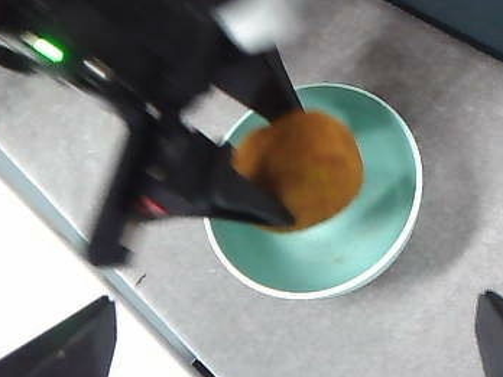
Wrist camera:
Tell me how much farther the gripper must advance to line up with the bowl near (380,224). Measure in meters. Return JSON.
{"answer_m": 0.223}
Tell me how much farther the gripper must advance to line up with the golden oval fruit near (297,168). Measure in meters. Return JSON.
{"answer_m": 0.164}
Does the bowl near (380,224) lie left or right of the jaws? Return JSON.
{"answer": "right"}
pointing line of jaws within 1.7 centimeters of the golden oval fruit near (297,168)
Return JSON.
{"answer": false}
